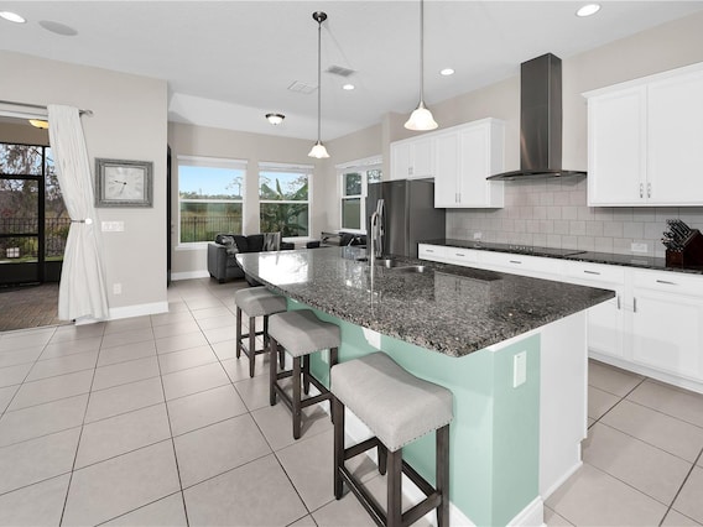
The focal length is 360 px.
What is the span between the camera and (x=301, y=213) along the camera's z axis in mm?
8291

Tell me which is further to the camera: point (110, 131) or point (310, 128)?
point (310, 128)

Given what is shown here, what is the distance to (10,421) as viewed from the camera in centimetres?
223

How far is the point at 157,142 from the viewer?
4441mm

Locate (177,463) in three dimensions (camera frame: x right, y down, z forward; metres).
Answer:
(-0.88, 1.01, 1.86)

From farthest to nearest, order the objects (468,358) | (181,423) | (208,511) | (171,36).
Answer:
(171,36) > (181,423) > (208,511) > (468,358)

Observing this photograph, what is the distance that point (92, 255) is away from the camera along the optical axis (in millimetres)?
4086

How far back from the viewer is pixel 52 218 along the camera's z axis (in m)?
6.44

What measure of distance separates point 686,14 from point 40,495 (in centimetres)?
515

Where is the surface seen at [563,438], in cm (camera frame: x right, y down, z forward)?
(96, 79, 163)

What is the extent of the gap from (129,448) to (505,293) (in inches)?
82.5

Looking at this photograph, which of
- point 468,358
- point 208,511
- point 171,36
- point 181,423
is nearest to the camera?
point 468,358

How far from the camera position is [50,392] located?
8.50 feet

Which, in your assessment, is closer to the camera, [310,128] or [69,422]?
[69,422]

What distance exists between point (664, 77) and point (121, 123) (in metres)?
5.22

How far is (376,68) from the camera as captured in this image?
3965 mm

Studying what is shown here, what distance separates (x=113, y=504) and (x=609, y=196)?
3.90 meters

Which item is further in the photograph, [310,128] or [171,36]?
[310,128]

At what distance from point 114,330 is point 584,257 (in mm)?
4678

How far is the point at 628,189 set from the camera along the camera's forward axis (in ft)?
9.69

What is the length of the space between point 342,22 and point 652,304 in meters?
3.29

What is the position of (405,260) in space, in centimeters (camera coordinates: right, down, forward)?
(40, -2, 267)

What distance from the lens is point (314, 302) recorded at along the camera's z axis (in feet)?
4.73
